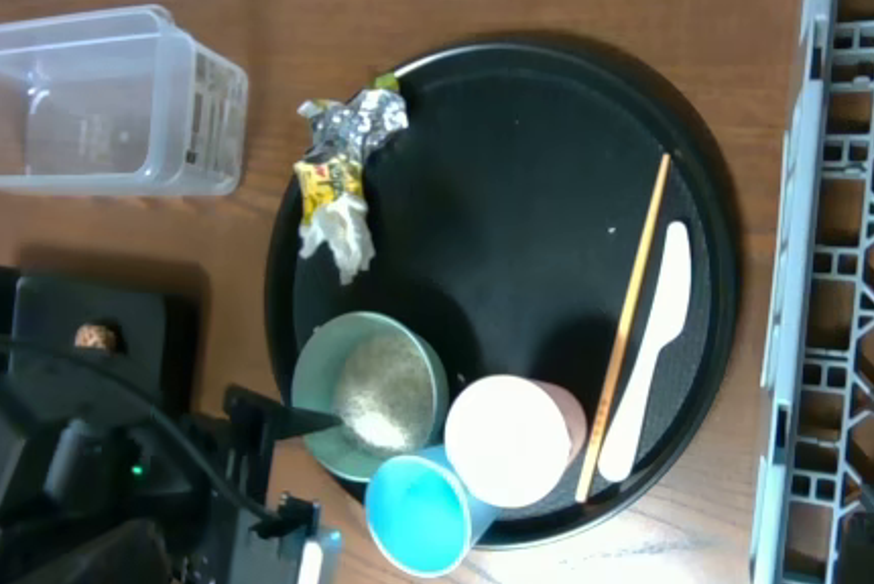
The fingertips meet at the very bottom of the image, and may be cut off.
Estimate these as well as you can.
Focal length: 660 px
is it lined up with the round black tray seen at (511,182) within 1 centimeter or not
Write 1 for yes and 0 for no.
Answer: 0
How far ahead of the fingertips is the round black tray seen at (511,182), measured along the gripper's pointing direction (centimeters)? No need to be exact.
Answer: 41 centimeters or so.
